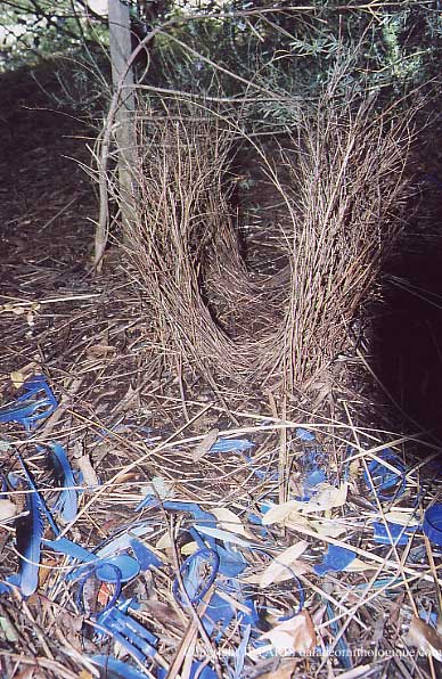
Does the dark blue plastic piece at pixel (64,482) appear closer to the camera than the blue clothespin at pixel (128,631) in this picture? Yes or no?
no
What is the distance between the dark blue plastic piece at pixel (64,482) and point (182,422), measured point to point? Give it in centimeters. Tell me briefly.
The distance is about 16.7 cm.
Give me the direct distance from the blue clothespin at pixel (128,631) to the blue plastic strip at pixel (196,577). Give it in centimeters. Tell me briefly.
They're about 9.0 cm apart.
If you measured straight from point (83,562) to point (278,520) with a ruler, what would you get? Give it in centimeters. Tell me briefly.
It comes to 20.8 cm.
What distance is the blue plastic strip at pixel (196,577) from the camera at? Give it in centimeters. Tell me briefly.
About 100.9 cm from the camera.
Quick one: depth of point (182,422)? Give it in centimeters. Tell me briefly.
The depth is 120.1 cm.
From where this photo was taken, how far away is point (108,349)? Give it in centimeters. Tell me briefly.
About 132.9 cm from the camera.
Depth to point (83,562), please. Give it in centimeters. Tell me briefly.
I'd estimate 102.4 cm.
